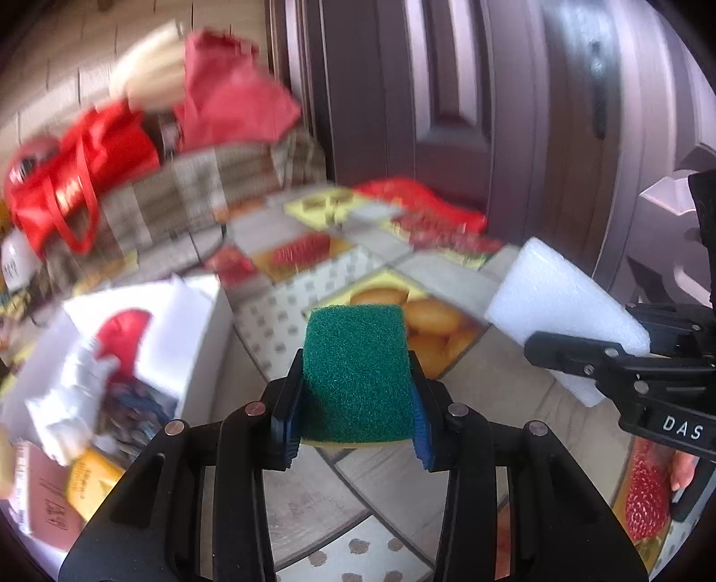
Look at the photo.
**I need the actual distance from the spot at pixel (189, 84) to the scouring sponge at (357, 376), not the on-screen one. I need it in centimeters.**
63.3 cm

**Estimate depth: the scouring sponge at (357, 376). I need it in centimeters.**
9.7 cm

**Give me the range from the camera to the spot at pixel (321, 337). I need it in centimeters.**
10.7 cm

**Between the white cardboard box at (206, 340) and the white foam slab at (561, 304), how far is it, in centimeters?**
20.8 cm

